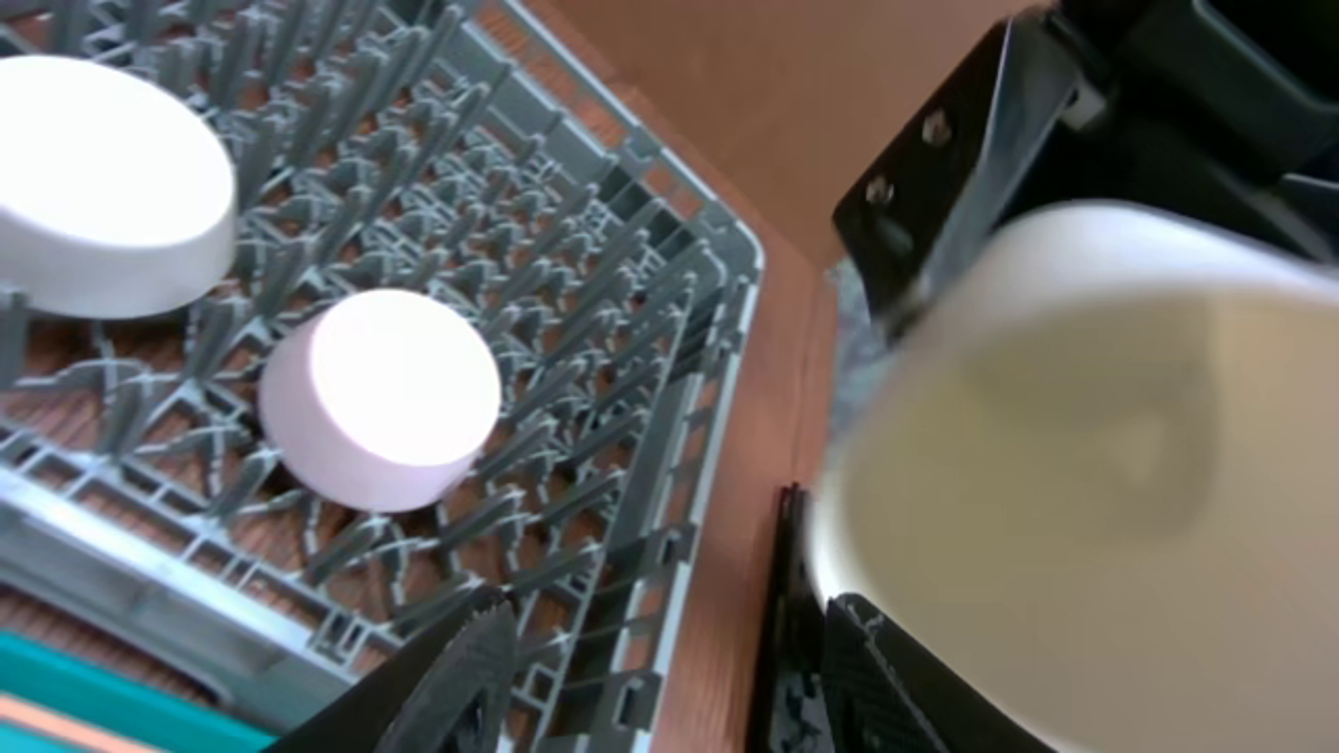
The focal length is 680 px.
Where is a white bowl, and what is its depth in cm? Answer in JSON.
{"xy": [118, 189], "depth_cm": 28.0}
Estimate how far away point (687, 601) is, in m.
0.50
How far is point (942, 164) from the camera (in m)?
0.15
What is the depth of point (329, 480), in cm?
31.8
